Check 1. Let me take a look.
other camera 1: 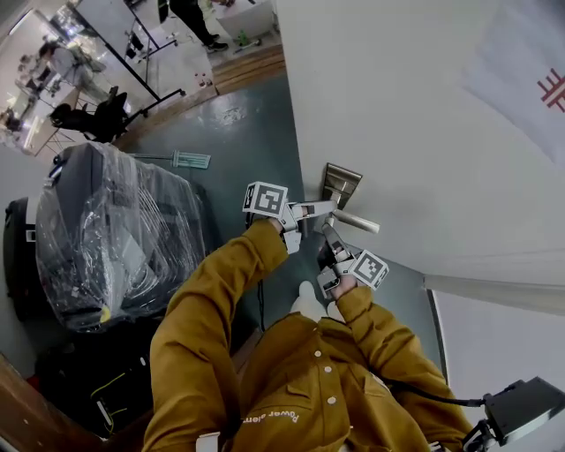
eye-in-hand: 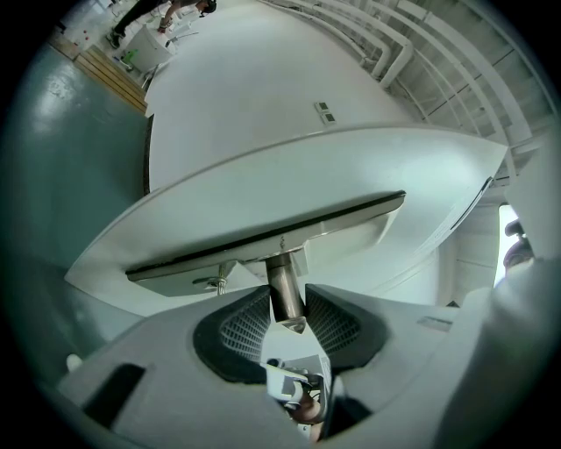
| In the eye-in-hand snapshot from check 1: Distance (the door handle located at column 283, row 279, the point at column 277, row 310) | 30 millimetres |
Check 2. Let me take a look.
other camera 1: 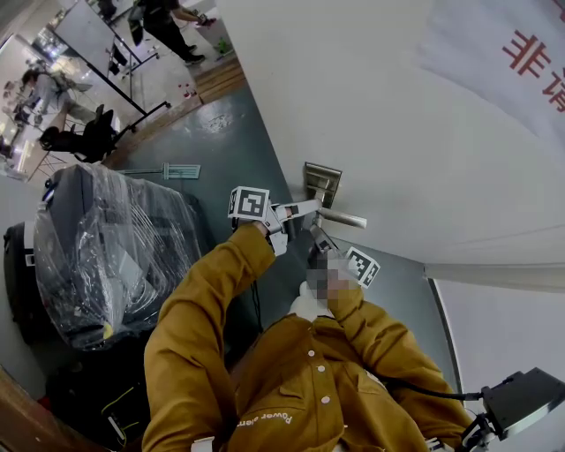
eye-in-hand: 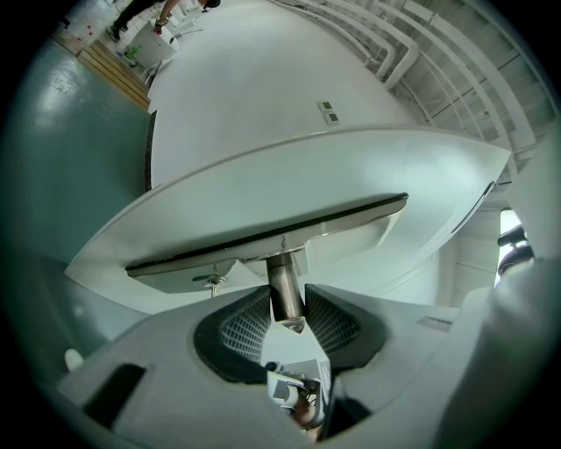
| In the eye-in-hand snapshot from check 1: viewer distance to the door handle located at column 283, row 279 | 114 millimetres |
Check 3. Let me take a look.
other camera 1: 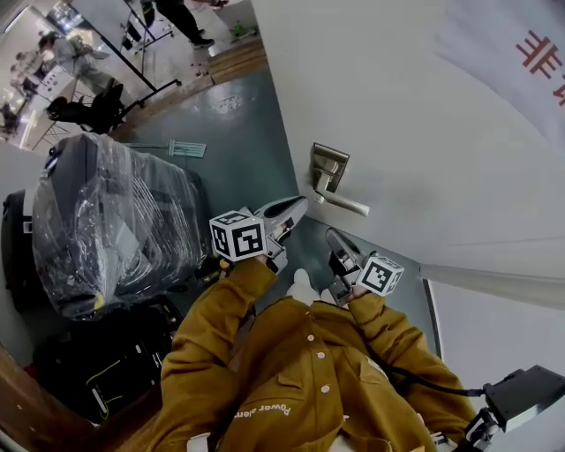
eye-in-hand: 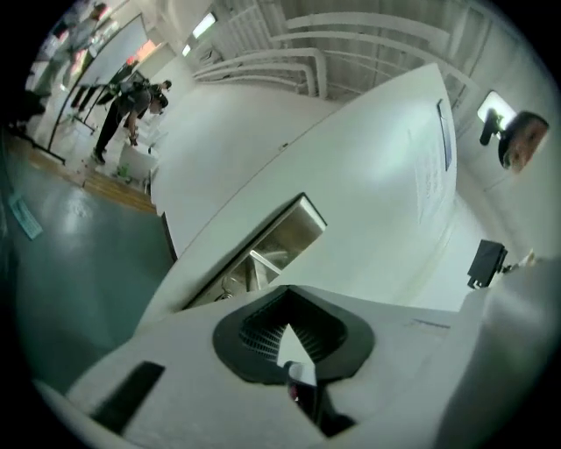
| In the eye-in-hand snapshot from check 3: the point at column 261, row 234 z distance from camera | 161 millimetres |
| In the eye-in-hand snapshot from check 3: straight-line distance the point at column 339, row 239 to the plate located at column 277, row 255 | 110 millimetres |
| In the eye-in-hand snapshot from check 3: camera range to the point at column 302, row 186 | 158 millimetres |
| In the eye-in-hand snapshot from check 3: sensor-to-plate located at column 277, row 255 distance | 176 millimetres |
